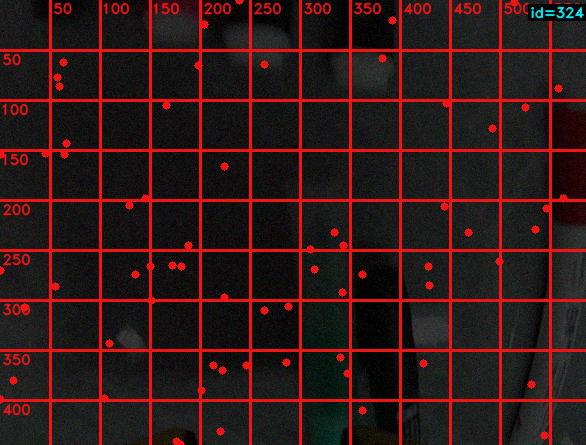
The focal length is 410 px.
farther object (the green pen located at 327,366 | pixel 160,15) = green pen located at 327,366
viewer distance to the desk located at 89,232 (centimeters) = 9.9
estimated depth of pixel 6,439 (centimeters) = 10.8
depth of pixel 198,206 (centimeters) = 10.2
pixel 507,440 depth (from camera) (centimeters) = 14.0
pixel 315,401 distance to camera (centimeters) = 10.6
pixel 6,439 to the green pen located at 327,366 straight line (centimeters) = 12.9
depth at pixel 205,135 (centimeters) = 9.9
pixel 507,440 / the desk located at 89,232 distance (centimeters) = 18.4
